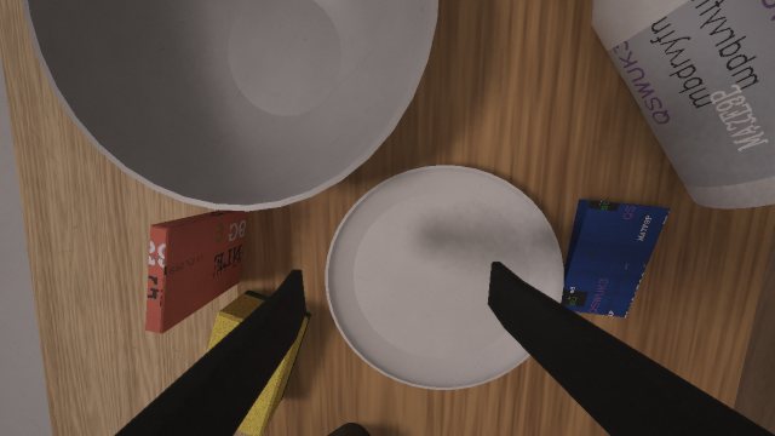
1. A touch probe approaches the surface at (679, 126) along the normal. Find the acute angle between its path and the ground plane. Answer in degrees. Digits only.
11
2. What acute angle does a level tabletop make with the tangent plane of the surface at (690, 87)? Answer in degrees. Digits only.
58
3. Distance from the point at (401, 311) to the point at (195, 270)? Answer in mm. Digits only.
141
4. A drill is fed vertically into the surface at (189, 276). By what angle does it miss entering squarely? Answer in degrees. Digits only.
90
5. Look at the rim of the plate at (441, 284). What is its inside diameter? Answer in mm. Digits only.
164
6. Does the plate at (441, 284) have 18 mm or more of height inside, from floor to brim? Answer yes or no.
no
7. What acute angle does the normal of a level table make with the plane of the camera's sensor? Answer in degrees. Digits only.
80
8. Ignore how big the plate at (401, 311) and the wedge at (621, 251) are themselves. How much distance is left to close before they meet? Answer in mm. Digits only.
10
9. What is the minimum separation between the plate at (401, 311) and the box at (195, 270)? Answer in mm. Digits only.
69
